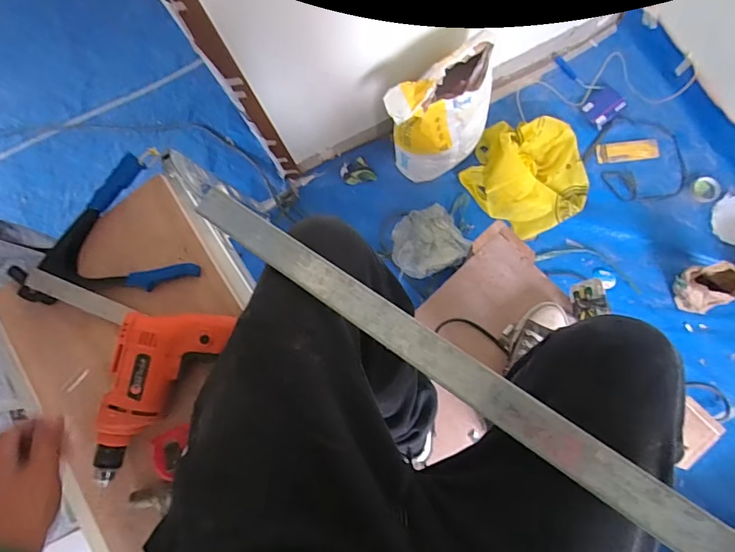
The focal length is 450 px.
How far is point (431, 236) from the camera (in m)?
1.533
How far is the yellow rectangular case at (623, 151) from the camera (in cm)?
157.4
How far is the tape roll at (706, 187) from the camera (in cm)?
149.1
